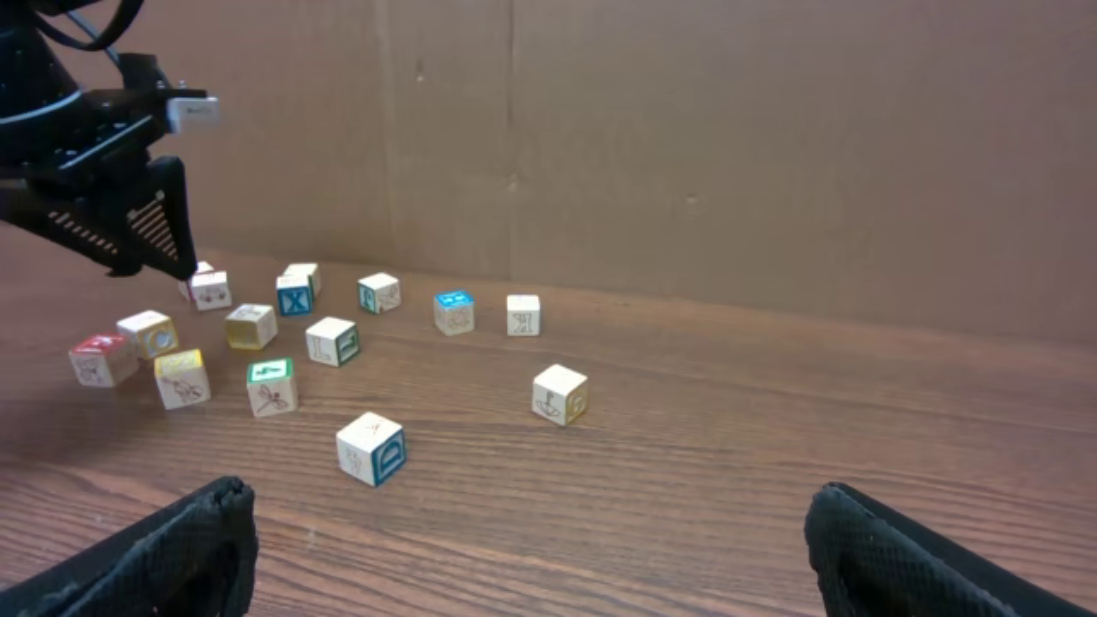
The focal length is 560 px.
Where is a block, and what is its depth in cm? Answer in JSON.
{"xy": [371, 446], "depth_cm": 33.9}
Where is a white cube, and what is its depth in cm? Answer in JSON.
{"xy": [333, 333], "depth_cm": 46.7}
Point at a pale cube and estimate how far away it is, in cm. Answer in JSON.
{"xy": [180, 369], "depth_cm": 40.7}
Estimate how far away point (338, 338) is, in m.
0.465
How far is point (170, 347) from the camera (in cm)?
48.8
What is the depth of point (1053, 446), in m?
0.402
